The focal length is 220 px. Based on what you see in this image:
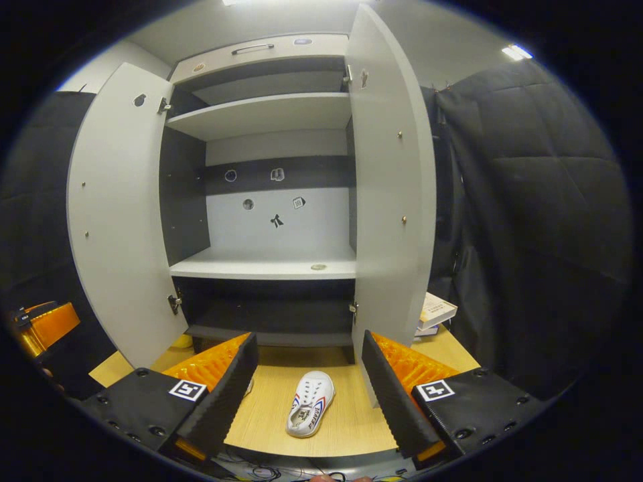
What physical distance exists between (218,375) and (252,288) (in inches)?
25.02

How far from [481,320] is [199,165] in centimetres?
137.8

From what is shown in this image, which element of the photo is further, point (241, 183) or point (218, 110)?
point (241, 183)

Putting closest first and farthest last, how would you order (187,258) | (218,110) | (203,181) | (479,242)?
(218,110)
(187,258)
(203,181)
(479,242)

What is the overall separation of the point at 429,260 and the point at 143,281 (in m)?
0.50

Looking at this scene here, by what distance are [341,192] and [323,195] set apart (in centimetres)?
5.7

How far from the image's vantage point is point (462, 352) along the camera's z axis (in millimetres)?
493

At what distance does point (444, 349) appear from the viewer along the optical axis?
0.53 m

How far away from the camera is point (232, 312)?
0.56 meters

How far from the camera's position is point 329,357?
1.714 ft

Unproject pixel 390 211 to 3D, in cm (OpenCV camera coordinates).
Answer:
(7.9, -3.8, 23.0)

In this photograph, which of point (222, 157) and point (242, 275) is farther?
point (222, 157)

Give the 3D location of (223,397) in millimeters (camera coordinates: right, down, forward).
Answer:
(-43, 79, 63)

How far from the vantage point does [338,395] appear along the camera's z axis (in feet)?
1.21

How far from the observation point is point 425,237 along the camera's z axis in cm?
16.0

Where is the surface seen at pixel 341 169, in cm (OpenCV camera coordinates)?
(6.4, -25.9, 63.9)

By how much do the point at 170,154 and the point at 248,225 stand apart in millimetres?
360

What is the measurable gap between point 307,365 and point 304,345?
0.395 ft

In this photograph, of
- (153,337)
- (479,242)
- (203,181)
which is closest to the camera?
(153,337)

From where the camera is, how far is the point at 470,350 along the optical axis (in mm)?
750

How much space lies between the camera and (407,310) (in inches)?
7.09

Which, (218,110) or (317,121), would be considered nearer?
(218,110)

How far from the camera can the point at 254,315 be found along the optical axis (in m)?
0.55
